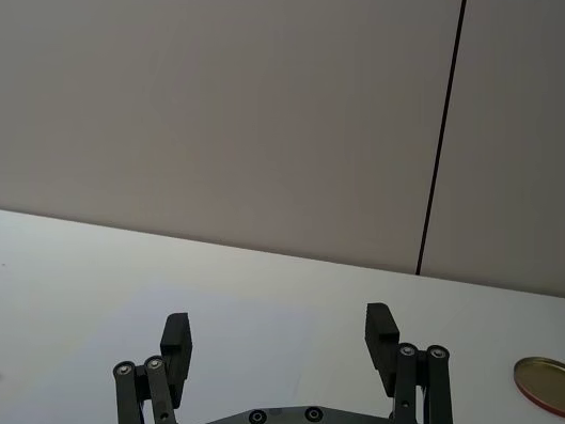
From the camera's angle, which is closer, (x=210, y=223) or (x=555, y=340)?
(x=555, y=340)

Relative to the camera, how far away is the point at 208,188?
1.957 ft

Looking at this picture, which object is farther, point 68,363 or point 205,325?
point 205,325

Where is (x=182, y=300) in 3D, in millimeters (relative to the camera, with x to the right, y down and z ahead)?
(-114, 100, 471)

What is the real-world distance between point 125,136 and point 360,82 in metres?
0.335

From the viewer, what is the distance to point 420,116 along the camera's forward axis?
1.687 feet

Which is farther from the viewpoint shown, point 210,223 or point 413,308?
point 210,223

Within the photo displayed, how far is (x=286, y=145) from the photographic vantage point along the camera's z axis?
556 mm

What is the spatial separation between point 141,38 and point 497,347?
0.565 m

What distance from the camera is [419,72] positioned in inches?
19.65

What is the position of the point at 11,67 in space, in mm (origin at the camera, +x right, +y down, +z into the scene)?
(-394, -210, 592)

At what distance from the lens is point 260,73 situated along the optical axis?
1.757ft

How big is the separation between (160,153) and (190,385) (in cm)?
34.3

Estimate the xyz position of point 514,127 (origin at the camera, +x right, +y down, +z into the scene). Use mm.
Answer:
(270, -99, 494)

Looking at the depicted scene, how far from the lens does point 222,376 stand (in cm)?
37.4

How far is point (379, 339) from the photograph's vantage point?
6.11 inches

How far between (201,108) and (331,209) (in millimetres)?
223

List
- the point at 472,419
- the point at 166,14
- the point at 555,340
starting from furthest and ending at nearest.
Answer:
the point at 166,14 → the point at 555,340 → the point at 472,419

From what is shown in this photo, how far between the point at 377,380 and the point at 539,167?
0.322 metres

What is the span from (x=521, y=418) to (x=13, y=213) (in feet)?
2.392

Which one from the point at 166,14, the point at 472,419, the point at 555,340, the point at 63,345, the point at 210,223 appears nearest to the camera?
the point at 472,419

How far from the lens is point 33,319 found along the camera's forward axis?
0.422 meters

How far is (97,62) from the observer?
0.574 m
